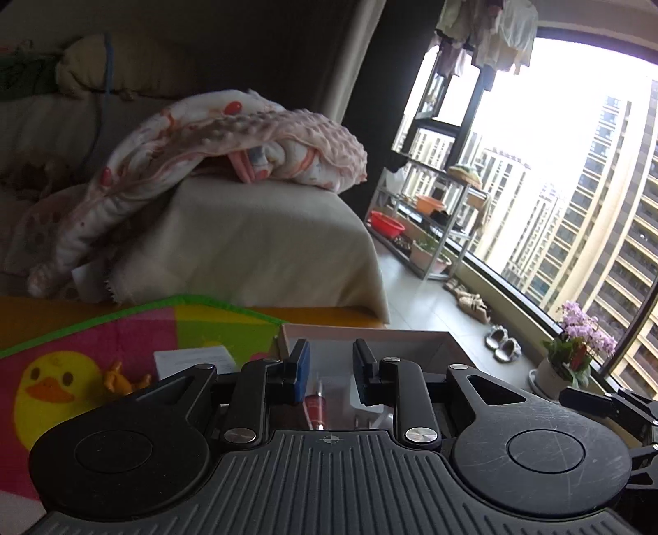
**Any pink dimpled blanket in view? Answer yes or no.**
Yes

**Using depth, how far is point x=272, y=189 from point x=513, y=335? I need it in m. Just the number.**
1.98

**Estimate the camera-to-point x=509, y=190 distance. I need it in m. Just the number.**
2.05

